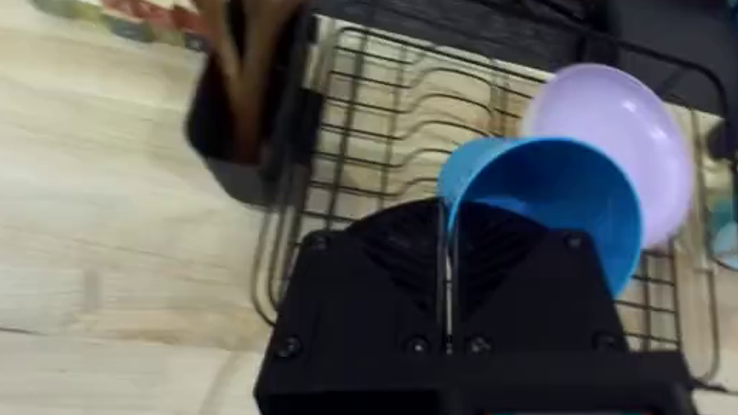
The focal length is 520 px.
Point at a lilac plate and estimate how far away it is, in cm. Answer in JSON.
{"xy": [642, 141], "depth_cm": 52.2}
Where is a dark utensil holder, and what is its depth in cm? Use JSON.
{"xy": [236, 125], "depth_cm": 34.7}
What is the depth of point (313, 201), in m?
0.448
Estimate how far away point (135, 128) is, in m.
0.424
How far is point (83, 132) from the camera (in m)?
0.411
